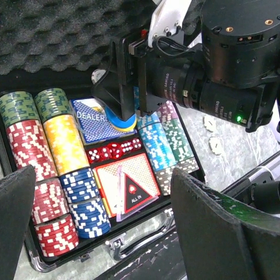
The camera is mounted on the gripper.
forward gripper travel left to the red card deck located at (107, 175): 92 millimetres
